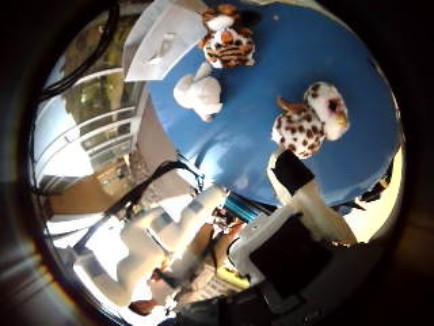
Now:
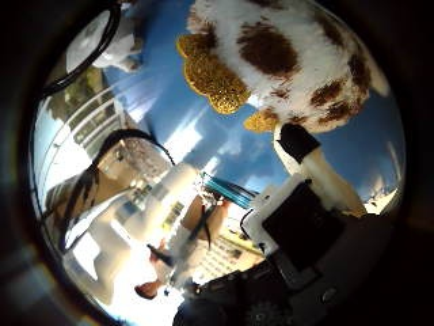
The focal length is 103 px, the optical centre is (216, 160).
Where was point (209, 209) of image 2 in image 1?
[216, 237]
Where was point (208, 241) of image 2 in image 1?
[214, 266]
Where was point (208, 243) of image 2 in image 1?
[214, 268]
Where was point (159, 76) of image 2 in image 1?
[226, 132]
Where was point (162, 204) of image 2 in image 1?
[196, 217]
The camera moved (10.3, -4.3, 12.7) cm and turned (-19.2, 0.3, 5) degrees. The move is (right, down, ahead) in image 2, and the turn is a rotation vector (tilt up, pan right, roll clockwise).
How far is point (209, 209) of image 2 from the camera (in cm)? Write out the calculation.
Same point in image 1: (216, 237)
Lens distortion: too large to triangulate
Estimated depth ≈ 85.3 cm
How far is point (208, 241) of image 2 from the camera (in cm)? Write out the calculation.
Same point in image 1: (214, 266)
Lens distortion: too large to triangulate
Estimated depth ≈ 67.3 cm
